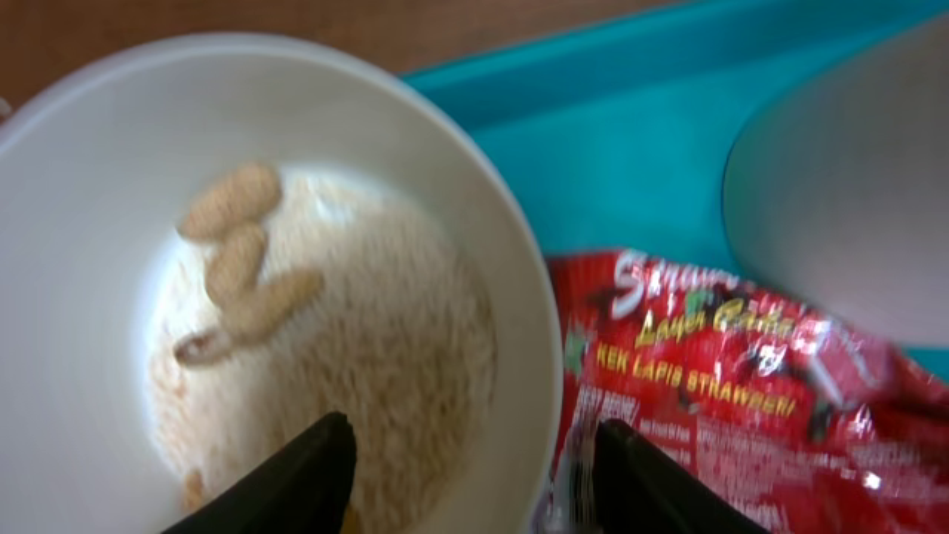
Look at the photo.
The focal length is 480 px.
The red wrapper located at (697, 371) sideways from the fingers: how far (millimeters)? 53 to the right
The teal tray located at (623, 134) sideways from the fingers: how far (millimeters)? 42 to the right
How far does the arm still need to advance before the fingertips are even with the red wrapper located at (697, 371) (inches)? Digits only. 0.8
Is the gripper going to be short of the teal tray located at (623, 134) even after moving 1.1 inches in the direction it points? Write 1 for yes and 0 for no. 1
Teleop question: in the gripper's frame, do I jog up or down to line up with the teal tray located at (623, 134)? up
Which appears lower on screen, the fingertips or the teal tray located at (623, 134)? the fingertips
